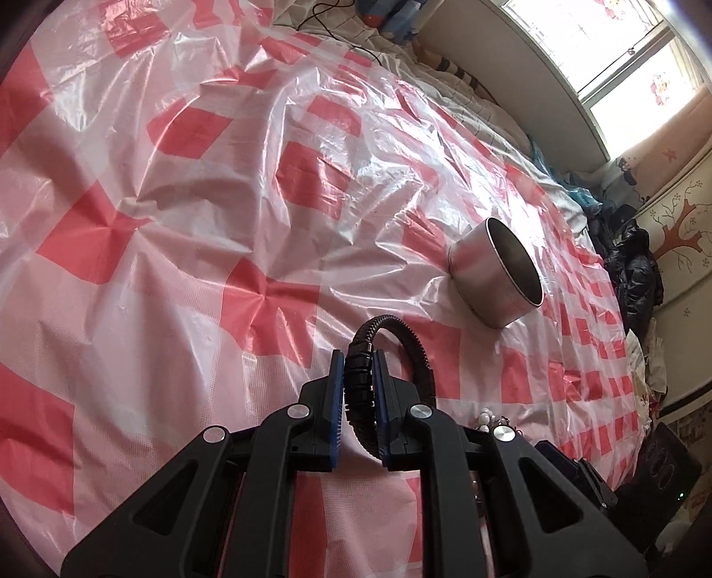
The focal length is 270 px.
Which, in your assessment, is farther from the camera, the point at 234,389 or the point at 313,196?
the point at 313,196

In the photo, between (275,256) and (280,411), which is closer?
(280,411)

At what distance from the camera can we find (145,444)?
65mm

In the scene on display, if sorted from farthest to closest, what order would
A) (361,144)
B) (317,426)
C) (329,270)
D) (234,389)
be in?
(361,144)
(329,270)
(234,389)
(317,426)

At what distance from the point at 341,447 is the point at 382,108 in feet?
1.354

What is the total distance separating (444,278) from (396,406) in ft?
0.521

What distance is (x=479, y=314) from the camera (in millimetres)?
222

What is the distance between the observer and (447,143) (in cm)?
41.1

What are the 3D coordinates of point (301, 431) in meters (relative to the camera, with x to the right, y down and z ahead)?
(-0.015, 0.042, 0.073)

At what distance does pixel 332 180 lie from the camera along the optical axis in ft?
0.639

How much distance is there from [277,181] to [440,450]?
17.5cm

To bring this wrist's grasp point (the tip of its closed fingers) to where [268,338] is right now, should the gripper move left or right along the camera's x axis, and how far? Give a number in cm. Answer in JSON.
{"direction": "left", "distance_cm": 4.2}

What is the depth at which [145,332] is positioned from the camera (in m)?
0.084

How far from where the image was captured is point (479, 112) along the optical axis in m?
0.673

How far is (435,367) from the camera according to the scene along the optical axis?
0.174 m

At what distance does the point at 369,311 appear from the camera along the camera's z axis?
0.167 meters

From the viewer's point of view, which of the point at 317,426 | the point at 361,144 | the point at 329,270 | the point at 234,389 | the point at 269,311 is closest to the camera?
the point at 317,426

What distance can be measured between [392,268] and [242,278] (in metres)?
0.103

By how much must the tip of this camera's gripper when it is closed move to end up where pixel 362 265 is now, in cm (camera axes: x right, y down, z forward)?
(0.6, -5.1, 5.1)

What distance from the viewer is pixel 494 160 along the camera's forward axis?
0.531 m

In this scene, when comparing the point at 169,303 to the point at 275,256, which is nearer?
the point at 169,303

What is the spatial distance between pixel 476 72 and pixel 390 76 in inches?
24.77

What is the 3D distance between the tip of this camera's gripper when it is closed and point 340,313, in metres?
0.036

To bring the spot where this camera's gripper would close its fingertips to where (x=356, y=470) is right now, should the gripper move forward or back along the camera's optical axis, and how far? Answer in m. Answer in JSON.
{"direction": "back", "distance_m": 0.025}

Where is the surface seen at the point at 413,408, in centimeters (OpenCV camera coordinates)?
(1.9, 3.7, 8.0)

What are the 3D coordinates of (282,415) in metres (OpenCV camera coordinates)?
(-0.022, 0.039, 0.076)

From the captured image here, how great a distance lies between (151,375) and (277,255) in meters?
0.100
